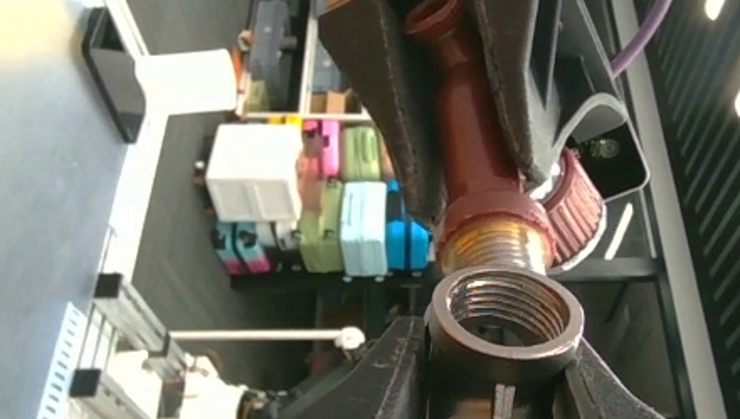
<question>Check if the stubby grey fitting seen at x=496, y=408 is closer to camera than the point at x=596, y=281. Format: JSON</question>
<answer>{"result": true}</answer>
<question>Is the point at x=88, y=344 or the point at x=209, y=148 the nearer one? Format: JSON</question>
<answer>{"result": "point at x=88, y=344"}</answer>
<question>Report the depth value at the point at x=663, y=157. Report lengths in metres. Format: JSON</question>
<answer>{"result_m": 4.56}</answer>
<question>Is the point at x=414, y=275 less than 2.5 m out from the lens? Format: JSON</question>
<answer>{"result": false}</answer>
<question>Guess how far the point at x=678, y=111 is from the lens. Report lengths in metres. Format: JSON</question>
<answer>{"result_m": 4.44}</answer>
<question>please estimate depth for the point at x=281, y=160
Report lengths in metres. Format: JSON</question>
<answer>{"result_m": 4.06}</answer>
